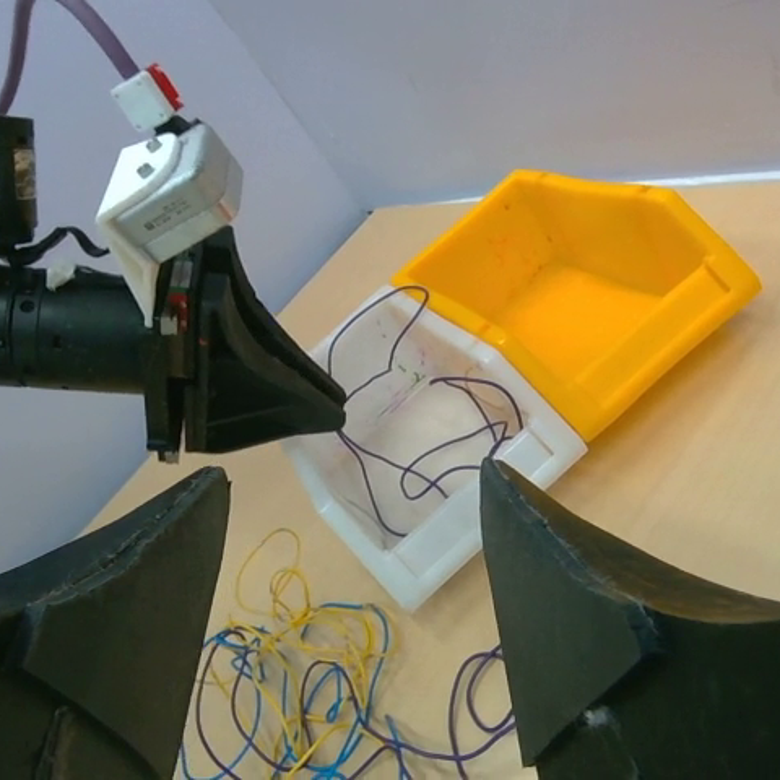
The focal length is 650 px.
In the photo, the yellow bin at (x=593, y=283) appears, relative to the white rectangular plastic bin at (x=407, y=413), more to the right.
Looking at the image, the white rectangular plastic bin at (x=407, y=413) is positioned relative to the yellow bin at (x=593, y=283) in this vertical direction: down.
